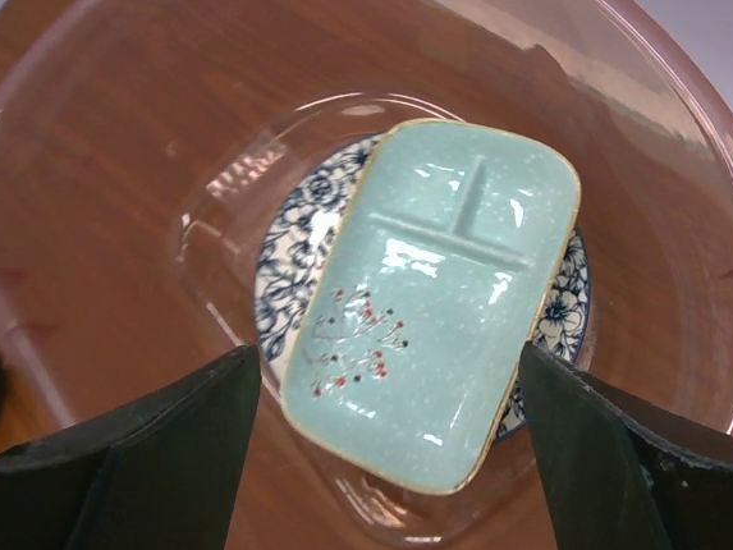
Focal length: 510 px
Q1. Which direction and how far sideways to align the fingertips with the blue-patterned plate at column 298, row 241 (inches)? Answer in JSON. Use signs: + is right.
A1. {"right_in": -2.5}

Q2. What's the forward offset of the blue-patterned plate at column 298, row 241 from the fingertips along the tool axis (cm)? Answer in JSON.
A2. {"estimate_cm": 17.3}

